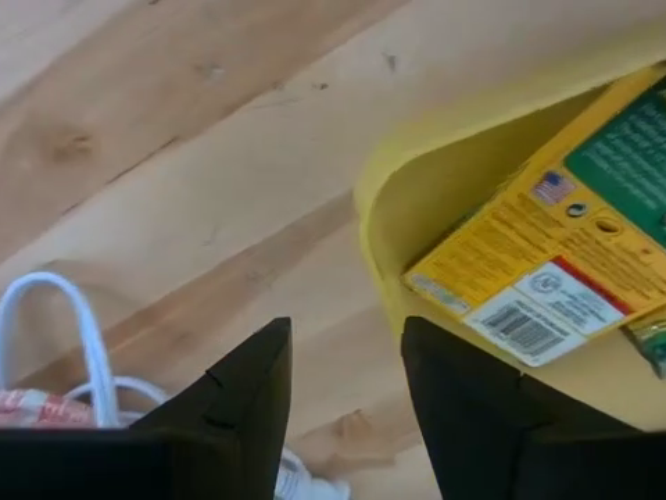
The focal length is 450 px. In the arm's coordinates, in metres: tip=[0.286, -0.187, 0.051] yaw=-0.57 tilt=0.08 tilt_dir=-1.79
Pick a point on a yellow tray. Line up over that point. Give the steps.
Yellow tray: pixel (419, 209)
Going straight down, the gripper lands at: (334, 236)
Offset right in the image ≈ 0.028 m
Offset up in the image ≈ 0.014 m
Image right, in the arm's axes = (cos(yaw), sin(yaw)) = (cos(-0.57), sin(-0.57)) = (0.842, -0.540)
Image up, in the arm's axes = (-sin(yaw), cos(yaw)) = (0.540, 0.842)
Move = offset right · image right + offset up · image up = 0.028 · (0.842, -0.540) + 0.014 · (0.540, 0.842) = (0.031, -0.003) m
New position = tip + move = (0.286, -0.187) + (0.031, -0.003) = (0.317, -0.190) m
Length of the move = √(0.031² + (-0.003)²) = 0.031 m
Lined up before the move (within 0.02 m)? 0.031 ≥ 0.02, so no
